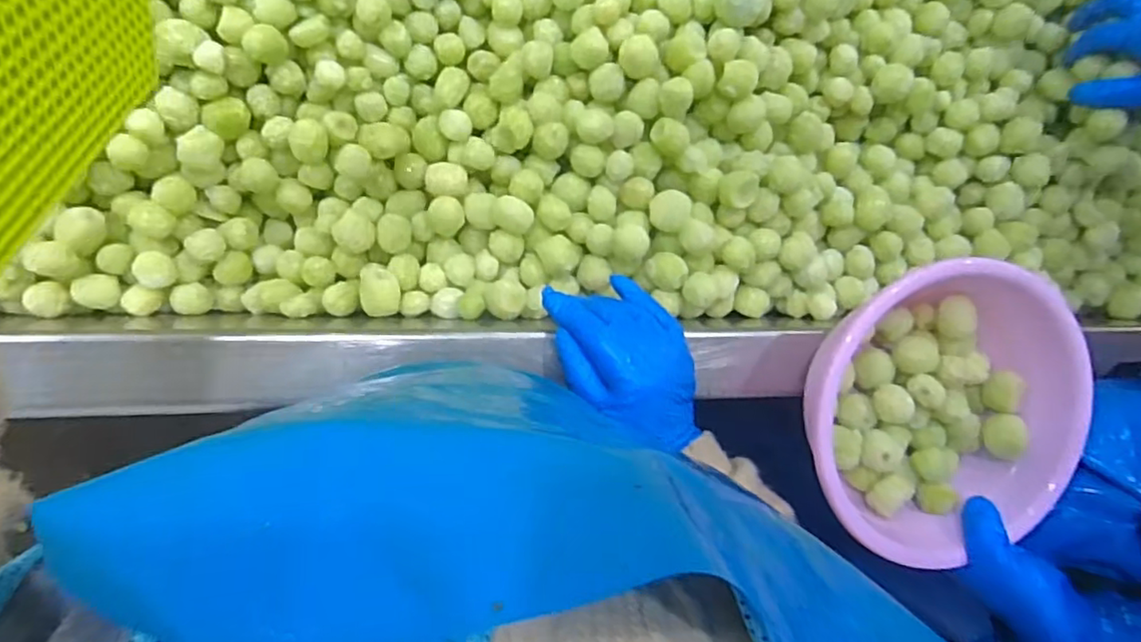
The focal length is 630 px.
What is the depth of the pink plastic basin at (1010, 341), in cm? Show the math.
Edges: (953, 258), (953, 569)
Physical size: about 22.6 cm
Size in the image = 569 - 258 = 311 px
Distance = focal length * physical size / size in the image = 630 * 22.6 / 311 = 45.8 cm
